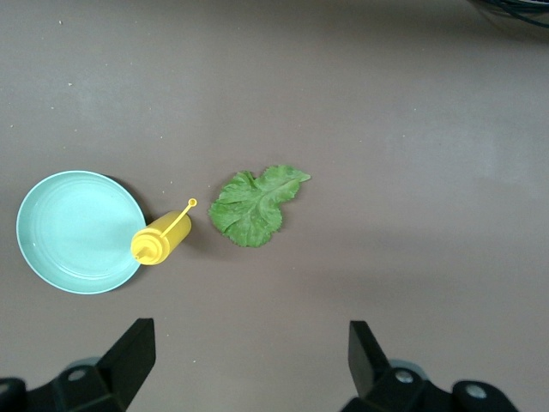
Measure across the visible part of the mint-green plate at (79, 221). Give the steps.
Real size: about 19.8 cm
Edge pixels: (71, 292), (87, 171)
Apparent size = sqrt((87 - 71)^2 + (292 - 171)^2) = 122 px
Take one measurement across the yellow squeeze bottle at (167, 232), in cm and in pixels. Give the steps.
Real size: about 4.3 cm
Edge pixels: (159, 219), (176, 245)
Apparent size = sqrt((176 - 159)^2 + (245 - 219)^2) = 31 px
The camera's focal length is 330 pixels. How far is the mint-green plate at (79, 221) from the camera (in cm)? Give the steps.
Distance = focal length * real size / apparent size = 330 * 19.8 / 122 = 53.6 cm
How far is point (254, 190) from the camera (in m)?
0.533
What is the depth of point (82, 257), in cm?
54.0
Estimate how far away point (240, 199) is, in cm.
53.2
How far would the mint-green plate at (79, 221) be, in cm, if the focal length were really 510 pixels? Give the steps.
Distance = focal length * real size / apparent size = 510 * 19.8 / 122 = 82.8 cm
